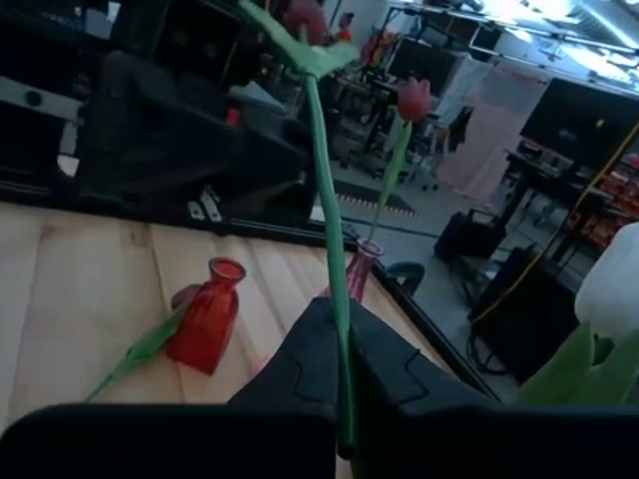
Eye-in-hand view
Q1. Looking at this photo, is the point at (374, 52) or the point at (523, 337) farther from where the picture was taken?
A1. My answer is the point at (374, 52).

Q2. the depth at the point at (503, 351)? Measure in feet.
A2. 7.7 ft from the camera.

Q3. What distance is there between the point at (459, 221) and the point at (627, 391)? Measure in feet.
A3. Roughly 10.8 ft in a straight line.

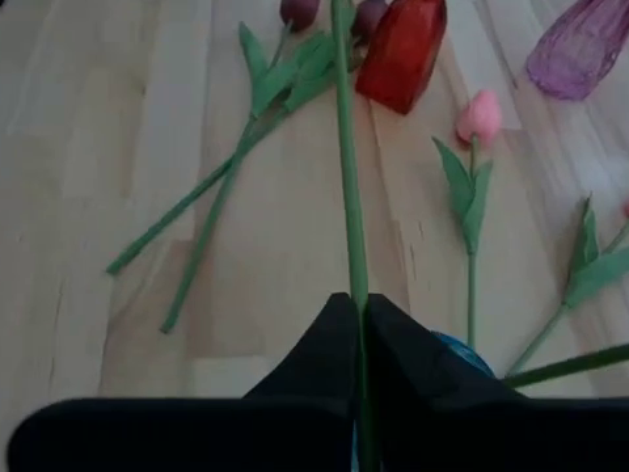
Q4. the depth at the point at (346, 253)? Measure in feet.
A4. 0.9 ft from the camera.

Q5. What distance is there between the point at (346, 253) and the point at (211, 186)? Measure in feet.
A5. Roughly 0.3 ft in a straight line.

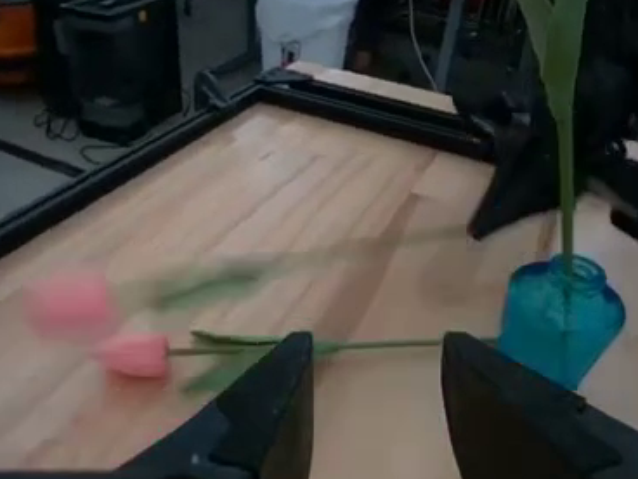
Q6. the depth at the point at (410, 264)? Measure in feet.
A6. 1.6 ft from the camera.

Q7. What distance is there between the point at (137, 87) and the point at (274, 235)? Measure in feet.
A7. Roughly 6.7 ft in a straight line.

